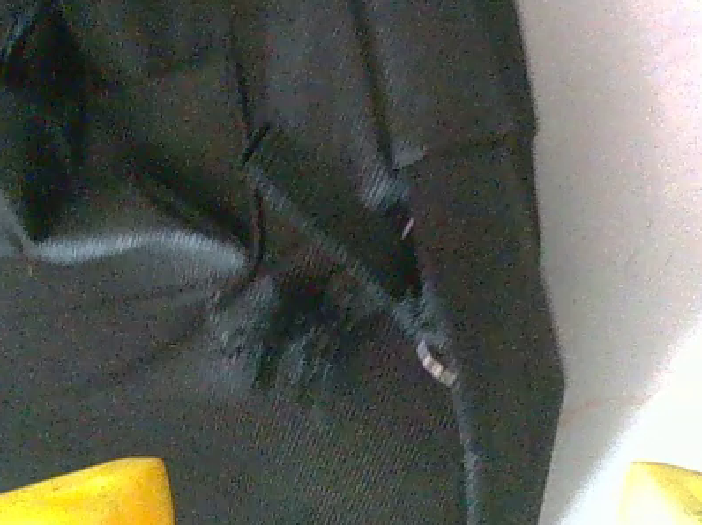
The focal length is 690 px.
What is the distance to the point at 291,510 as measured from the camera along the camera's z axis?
0.179 meters

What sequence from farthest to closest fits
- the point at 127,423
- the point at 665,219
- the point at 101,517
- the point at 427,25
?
the point at 127,423
the point at 665,219
the point at 427,25
the point at 101,517

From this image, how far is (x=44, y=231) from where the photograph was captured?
0.501 feet

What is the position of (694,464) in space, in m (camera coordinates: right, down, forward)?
(0.082, 0.048, 0.162)

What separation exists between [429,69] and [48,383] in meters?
0.174

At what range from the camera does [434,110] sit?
0.359 feet

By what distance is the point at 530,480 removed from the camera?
12.6cm

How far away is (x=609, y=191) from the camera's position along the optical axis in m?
0.162

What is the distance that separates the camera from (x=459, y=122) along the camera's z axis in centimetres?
11.0

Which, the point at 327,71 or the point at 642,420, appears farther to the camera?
the point at 642,420

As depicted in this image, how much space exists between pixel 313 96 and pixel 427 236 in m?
0.038

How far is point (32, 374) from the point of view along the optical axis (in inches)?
9.09

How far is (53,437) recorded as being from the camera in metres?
0.230

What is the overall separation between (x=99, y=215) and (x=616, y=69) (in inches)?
4.74

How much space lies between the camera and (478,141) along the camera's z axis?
4.38 inches

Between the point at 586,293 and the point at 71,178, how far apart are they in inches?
4.92

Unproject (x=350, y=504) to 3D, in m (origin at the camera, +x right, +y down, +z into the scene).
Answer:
(0.000, 0.059, 0.170)

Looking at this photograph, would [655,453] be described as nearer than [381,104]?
No

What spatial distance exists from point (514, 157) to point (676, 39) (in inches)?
2.48

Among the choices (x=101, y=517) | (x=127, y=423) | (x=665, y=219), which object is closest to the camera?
(x=101, y=517)

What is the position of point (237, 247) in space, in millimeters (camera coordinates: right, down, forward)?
(-24, -3, 151)

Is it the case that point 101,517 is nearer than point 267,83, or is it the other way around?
point 101,517
